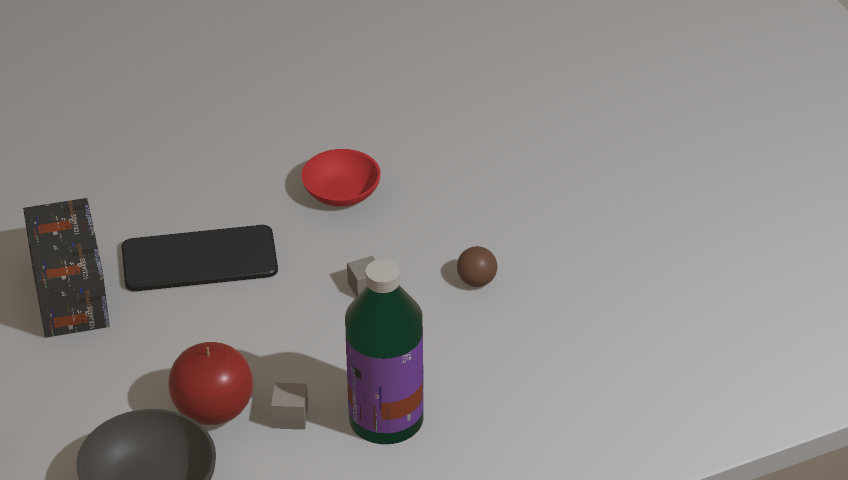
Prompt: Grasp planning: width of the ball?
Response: 0.04 m

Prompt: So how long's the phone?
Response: 0.15 m

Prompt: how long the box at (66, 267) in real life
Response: 0.13 m

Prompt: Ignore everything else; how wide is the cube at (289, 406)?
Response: 0.03 m

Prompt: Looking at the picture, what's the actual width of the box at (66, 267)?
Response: 0.06 m

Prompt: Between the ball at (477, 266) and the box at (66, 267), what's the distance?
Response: 0.39 m

